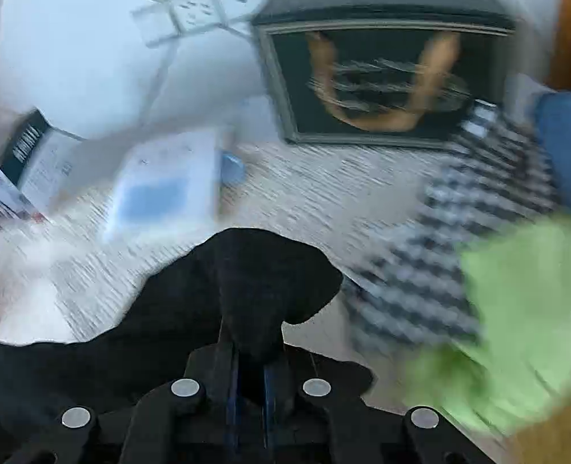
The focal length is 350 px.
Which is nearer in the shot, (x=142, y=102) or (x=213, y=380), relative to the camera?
(x=213, y=380)

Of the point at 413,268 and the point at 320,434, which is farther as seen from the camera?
the point at 413,268

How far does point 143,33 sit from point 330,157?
41.7 cm

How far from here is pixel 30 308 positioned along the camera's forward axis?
13.77 inches

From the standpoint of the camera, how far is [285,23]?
28.9 centimetres

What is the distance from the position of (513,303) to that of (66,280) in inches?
17.80

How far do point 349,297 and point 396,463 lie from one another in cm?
22.7

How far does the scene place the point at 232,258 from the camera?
0.456 ft

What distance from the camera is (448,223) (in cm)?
25.6

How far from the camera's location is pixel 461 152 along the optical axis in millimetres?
288

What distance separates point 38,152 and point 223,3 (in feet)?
1.256

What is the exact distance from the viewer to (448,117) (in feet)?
1.057

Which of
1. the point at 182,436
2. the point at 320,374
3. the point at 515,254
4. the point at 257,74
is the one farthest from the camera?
the point at 257,74

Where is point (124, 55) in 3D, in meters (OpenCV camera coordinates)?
(-0.293, -0.332, 0.543)

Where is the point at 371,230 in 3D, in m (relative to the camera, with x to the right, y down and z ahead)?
(0.083, -0.002, 0.330)

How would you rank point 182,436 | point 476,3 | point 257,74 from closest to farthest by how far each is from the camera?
point 182,436 → point 476,3 → point 257,74

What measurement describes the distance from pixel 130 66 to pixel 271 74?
383mm

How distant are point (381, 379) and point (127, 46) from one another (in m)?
0.645

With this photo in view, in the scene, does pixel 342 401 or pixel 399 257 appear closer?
pixel 342 401

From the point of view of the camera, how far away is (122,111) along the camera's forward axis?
25.18 inches

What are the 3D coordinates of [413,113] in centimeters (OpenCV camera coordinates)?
(13.5, -12.0, 33.0)

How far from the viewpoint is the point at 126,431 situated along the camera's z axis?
64 mm

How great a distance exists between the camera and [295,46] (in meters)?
0.306
